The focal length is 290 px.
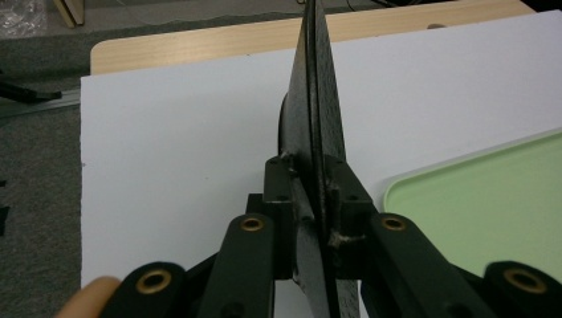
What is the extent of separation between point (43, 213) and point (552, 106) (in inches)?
44.94

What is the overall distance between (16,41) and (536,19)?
162.8cm

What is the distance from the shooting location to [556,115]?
352mm

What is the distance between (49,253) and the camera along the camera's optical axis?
763mm

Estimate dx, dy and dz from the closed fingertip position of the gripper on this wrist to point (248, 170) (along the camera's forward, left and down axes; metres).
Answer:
(0.160, 0.040, 0.005)

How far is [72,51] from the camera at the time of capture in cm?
114.5

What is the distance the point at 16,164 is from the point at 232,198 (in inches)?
39.28

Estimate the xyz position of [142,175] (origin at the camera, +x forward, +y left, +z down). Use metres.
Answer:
(0.262, 0.126, 0.016)

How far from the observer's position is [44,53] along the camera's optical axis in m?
1.121

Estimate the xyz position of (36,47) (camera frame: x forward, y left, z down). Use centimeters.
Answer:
(113.2, 96.7, -44.3)

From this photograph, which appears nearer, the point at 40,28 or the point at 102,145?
the point at 102,145

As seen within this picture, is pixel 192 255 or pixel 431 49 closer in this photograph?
pixel 192 255

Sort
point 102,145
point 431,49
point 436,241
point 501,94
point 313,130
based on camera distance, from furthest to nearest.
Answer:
1. point 431,49
2. point 501,94
3. point 102,145
4. point 436,241
5. point 313,130

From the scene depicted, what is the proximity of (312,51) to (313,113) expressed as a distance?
2.0cm

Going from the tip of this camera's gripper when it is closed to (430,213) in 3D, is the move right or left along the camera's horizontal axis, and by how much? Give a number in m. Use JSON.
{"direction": "right", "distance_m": 0.127}

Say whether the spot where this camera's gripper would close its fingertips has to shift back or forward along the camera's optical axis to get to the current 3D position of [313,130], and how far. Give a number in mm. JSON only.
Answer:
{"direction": "back", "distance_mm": 26}

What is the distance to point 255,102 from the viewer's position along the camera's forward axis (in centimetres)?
31.7

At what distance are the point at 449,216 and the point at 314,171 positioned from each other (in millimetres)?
236

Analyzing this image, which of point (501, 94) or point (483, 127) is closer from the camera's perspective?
point (483, 127)

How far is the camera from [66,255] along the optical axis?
76.6cm

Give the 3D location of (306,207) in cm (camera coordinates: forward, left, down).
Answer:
(8.7, -0.8, 1.5)

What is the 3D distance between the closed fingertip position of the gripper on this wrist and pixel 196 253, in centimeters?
15.5

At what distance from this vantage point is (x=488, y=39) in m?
0.429

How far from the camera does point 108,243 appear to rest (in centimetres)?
23.5

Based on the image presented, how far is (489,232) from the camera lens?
0.258m

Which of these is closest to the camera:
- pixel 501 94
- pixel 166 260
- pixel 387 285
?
pixel 387 285

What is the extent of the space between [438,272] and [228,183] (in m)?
0.224
